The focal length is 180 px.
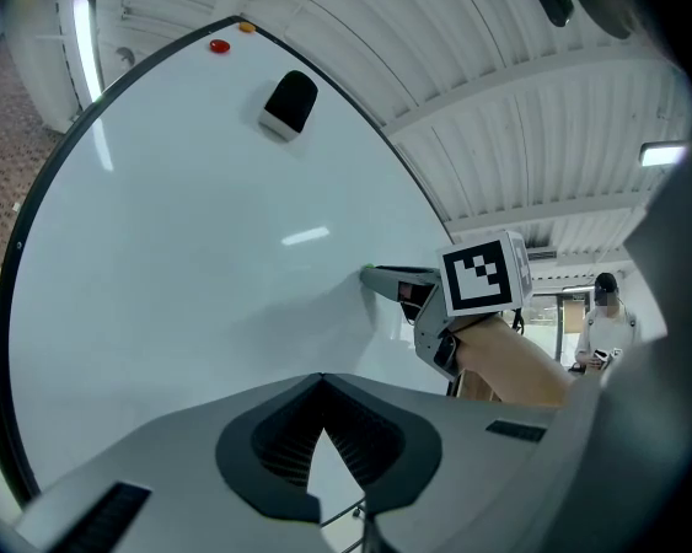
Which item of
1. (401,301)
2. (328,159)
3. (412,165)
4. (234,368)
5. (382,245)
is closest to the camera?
(234,368)

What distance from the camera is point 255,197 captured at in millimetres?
171

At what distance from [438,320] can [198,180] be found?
265mm

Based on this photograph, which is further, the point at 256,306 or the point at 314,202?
the point at 314,202

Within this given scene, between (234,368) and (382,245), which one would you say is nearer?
(234,368)

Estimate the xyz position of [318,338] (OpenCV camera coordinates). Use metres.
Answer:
(-0.033, 0.078, 0.223)

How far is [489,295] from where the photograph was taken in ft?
0.44

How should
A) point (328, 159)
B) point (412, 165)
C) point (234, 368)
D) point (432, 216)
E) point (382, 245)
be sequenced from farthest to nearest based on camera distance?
point (412, 165) > point (432, 216) > point (382, 245) > point (328, 159) > point (234, 368)

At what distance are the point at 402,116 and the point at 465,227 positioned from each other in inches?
72.37

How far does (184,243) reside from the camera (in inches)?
4.82

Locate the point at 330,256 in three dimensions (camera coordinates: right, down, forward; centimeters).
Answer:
(-2.1, -2.7, 24.4)

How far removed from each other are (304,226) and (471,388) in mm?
2494

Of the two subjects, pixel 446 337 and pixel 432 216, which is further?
pixel 432 216

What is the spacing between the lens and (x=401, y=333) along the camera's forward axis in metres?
0.39

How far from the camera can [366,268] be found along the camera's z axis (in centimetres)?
26.9

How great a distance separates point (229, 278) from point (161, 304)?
0.206ft

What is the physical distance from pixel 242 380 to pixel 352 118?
1.527 ft

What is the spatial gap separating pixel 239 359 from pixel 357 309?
0.18 m

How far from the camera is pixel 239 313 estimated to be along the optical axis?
155 mm

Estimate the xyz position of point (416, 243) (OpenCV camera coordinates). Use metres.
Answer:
(0.181, -0.084, 0.467)

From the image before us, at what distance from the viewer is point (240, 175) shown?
0.523ft

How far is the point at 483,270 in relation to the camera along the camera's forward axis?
0.450 ft

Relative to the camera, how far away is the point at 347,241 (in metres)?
0.27
